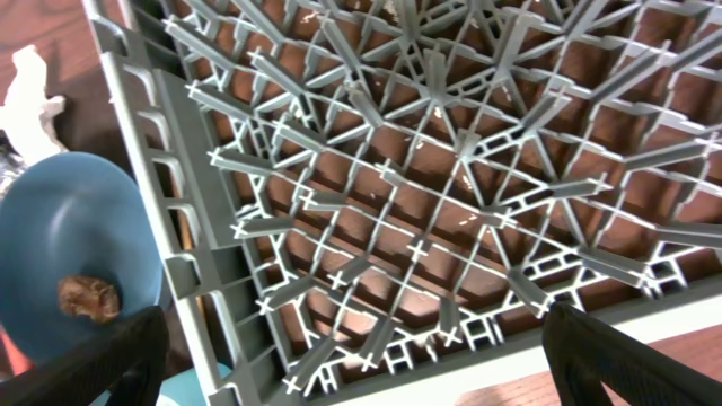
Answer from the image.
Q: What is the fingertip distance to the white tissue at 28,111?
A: Approximately 44.9 cm.
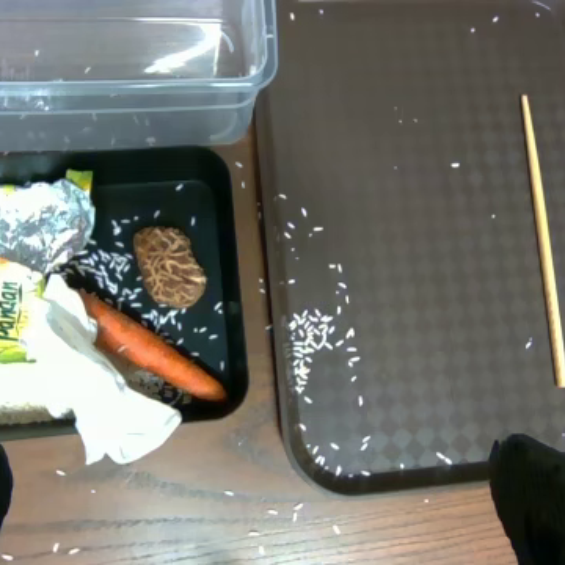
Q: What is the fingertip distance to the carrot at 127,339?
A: Approximately 25.6 cm.
